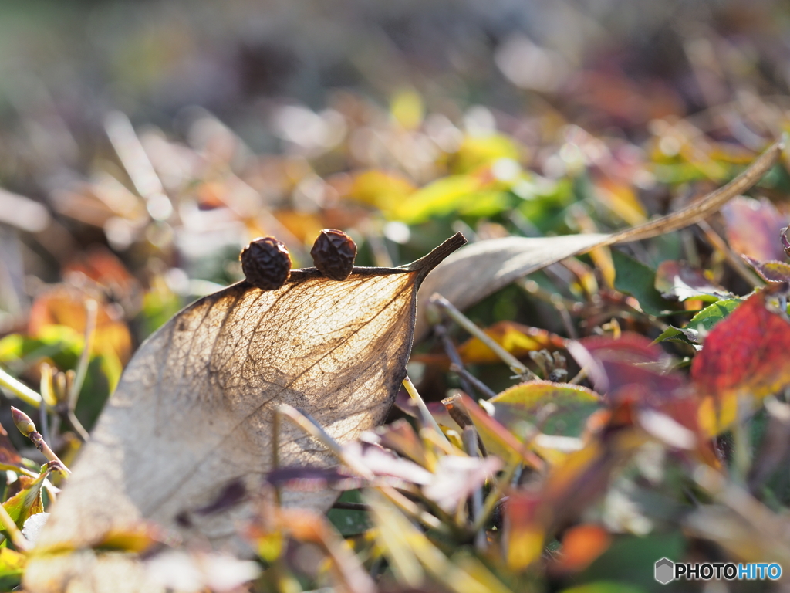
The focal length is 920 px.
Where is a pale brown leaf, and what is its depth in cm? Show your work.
Position in the image: (541, 253)
Endpoints: (421, 294), (781, 149)
Size in the image = √((781 - 421)² + (294 - 149)²) = 388 px
True size ≈ 5.7 cm
Depth = focal length × true size / size in the image = 920 × 5.7 / 388 = 13.5 cm
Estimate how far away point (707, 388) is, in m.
0.097
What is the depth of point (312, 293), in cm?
11.2
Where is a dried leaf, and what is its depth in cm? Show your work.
Position in the image: (237, 398)
Endpoints: (41, 534), (461, 243)
Size in the image = √((461 - 41)² + (534 - 243)²) = 511 px
True size ≈ 6.1 cm
Depth = focal length × true size / size in the image = 920 × 6.1 / 511 = 11.0 cm
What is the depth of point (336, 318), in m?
0.113
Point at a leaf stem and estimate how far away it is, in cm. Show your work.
Position in the image: (86, 353)
Endpoints: (69, 419), (95, 300)
Size in the image = √((95 - 69)² + (419 - 300)²) = 122 px
True size ≈ 1.9 cm
Depth = focal length × true size / size in the image = 920 × 1.9 / 122 = 14.3 cm
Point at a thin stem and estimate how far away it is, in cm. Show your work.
Position in the image: (479, 491)
Endpoints: (469, 426), (481, 551)
Size in the image = √((481 - 469)² + (551 - 426)²) = 126 px
True size ≈ 1.4 cm
Depth = focal length × true size / size in the image = 920 × 1.4 / 126 = 10.2 cm
